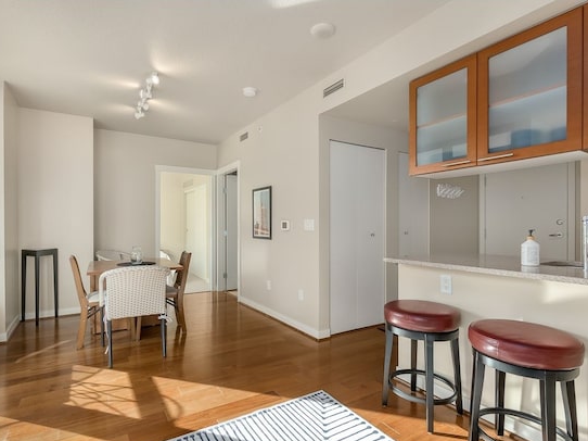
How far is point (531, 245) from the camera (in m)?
1.893
